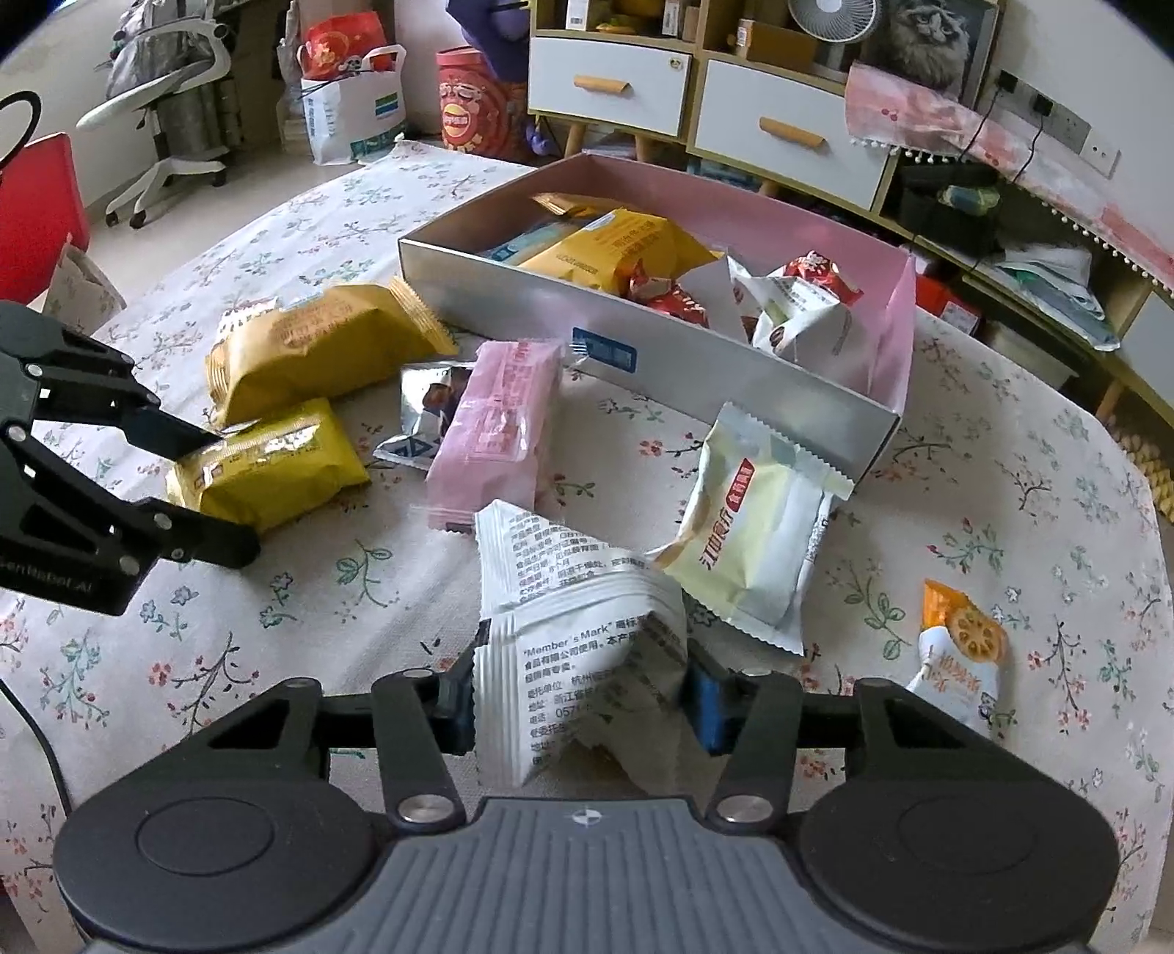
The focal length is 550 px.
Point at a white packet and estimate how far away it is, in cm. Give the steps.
Pixel: (585, 650)
Edges: (484, 645), (685, 648)
Apparent size = √((685 - 484)² + (648 - 645)²) = 201 px
Actual size ≈ 4.2 cm
Distance = focal length · actual size / apparent size = 550 · 4.2 / 201 = 11.5 cm
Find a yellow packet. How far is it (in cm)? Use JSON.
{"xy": [279, 468], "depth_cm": 17.8}
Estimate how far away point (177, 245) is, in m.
1.047
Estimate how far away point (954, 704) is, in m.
0.151
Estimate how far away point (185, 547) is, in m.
0.144
